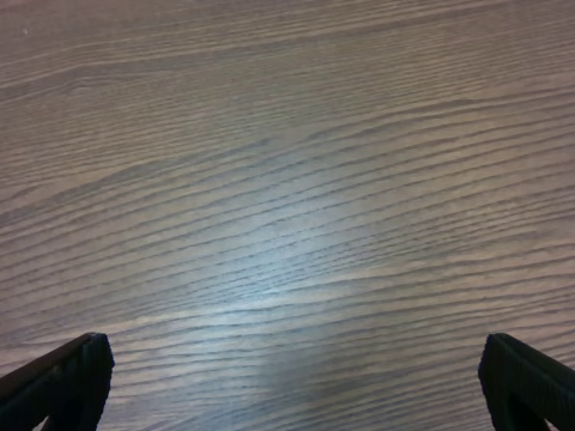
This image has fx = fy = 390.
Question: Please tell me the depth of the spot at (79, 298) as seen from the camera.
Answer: roughly 28.9 cm

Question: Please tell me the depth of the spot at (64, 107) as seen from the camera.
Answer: roughly 32.8 cm

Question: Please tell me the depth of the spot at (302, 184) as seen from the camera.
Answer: roughly 30.5 cm

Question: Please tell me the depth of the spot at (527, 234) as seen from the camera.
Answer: roughly 28.9 cm

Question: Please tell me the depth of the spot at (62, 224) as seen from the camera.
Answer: roughly 30.3 cm

